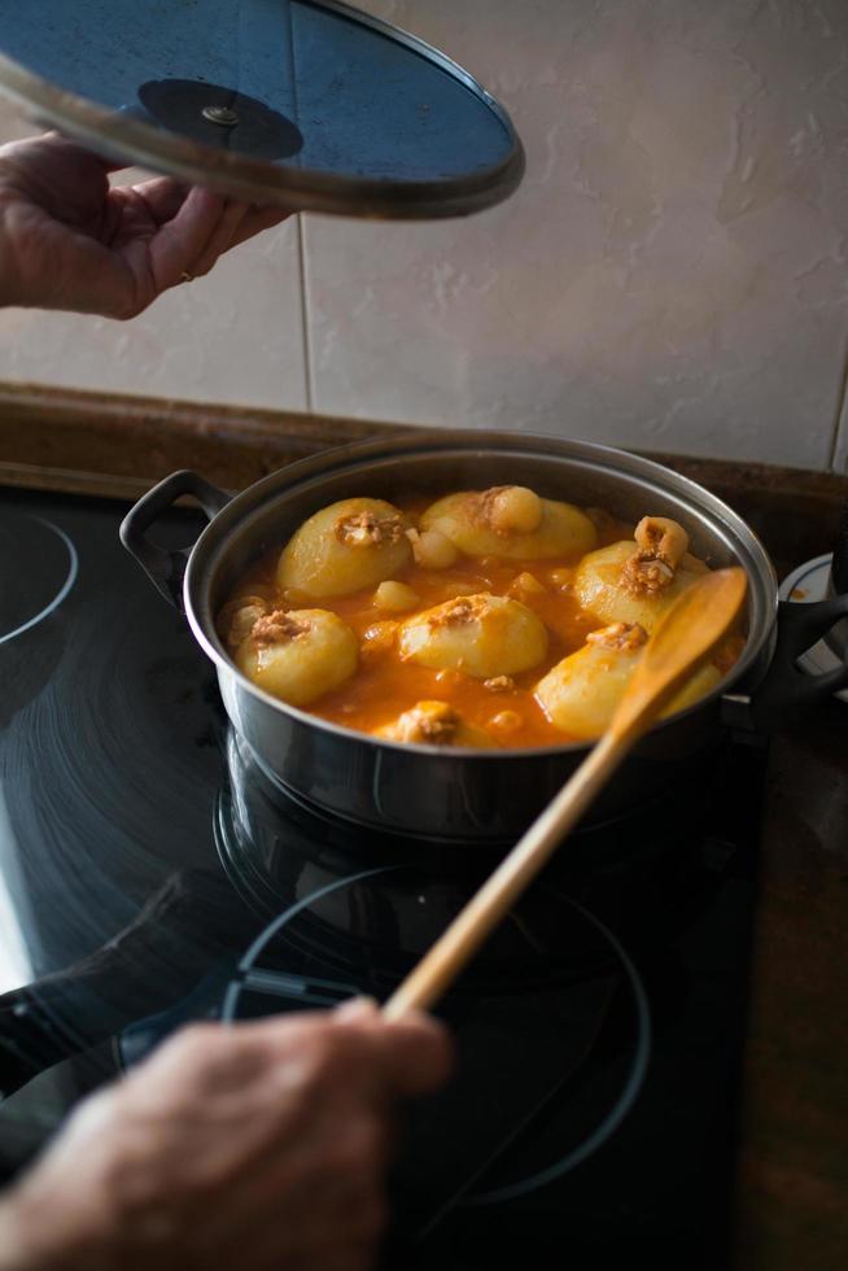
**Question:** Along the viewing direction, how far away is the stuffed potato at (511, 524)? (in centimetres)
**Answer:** 85.1

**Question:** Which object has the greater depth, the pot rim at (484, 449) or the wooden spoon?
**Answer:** pot rim

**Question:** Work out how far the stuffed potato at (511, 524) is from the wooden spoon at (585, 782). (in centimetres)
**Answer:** 21.5

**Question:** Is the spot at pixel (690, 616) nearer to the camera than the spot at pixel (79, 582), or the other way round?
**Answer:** spot at pixel (690, 616)

